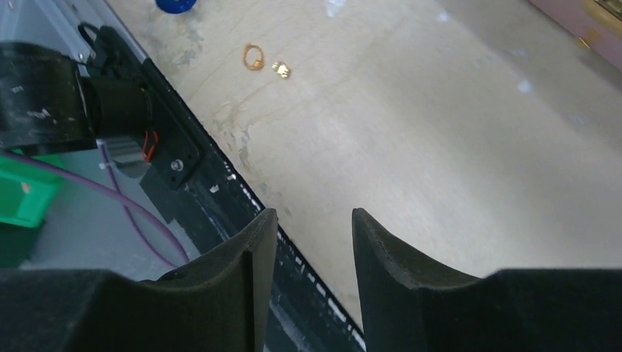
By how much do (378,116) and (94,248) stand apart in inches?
18.74

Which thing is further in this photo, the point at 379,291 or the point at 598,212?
the point at 598,212

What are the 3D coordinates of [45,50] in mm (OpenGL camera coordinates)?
(-222, 107, -257)

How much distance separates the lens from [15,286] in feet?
0.109

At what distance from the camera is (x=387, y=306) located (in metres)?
0.074

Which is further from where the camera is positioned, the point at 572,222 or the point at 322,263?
the point at 322,263

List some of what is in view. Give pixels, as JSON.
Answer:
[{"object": "ring", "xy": [254, 57]}]

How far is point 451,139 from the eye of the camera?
23.3 cm

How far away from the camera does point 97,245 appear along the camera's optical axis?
0.475 metres

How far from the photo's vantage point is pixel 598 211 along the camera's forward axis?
202 mm

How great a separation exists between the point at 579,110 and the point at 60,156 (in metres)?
0.615

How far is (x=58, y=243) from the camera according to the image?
52.6 centimetres

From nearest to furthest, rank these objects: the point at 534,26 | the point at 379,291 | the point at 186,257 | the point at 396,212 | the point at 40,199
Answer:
the point at 379,291 < the point at 534,26 < the point at 396,212 < the point at 186,257 < the point at 40,199

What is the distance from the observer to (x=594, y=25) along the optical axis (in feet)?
0.511

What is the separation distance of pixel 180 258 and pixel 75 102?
0.209m

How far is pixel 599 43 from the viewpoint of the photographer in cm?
16.9

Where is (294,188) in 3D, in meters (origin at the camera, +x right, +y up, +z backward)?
(-0.021, -0.006, -0.304)

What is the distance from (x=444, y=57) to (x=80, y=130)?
0.300 meters
